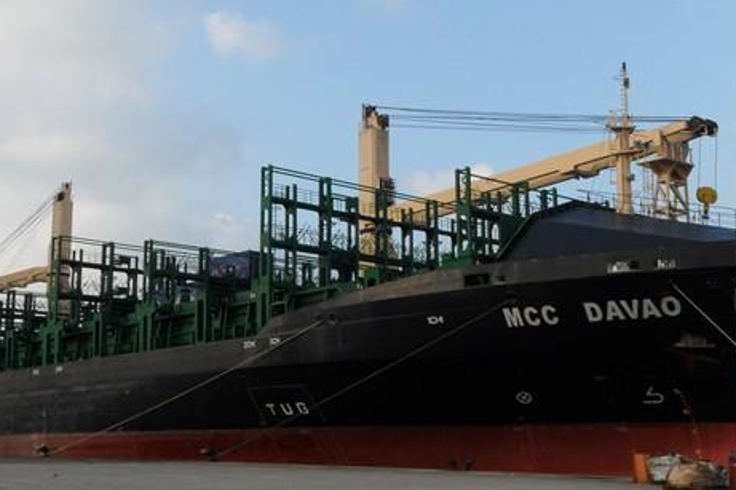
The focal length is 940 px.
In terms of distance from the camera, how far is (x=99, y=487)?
1434 cm

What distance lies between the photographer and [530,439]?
2062 centimetres

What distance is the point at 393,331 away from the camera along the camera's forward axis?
858 inches

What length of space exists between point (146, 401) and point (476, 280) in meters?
11.5

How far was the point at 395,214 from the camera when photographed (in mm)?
38672

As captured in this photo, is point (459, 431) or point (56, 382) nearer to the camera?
point (459, 431)

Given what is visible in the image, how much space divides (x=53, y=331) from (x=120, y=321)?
10.2ft

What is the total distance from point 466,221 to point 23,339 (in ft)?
74.0

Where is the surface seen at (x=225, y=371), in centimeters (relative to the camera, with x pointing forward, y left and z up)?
(2493, 377, -334)

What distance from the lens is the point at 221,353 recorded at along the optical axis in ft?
82.6

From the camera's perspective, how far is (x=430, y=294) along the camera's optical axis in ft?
70.6

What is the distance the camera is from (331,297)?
2649 cm

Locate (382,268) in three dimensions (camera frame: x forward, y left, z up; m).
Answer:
(27.92, -0.42, -0.71)

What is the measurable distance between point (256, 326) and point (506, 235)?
311 inches

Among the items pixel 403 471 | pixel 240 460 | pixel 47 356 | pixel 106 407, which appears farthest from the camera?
pixel 47 356

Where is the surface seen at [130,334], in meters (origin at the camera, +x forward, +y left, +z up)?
(35.74, 9.07, -3.41)

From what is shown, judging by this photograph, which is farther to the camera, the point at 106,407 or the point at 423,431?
the point at 106,407

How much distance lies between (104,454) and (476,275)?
14270 mm

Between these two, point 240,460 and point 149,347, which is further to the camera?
point 149,347

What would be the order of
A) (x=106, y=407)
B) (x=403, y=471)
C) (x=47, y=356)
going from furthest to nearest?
(x=47, y=356) > (x=106, y=407) > (x=403, y=471)

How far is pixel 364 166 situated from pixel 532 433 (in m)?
19.8

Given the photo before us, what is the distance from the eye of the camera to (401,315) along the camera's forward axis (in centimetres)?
2176

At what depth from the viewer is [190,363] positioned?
26.1 m
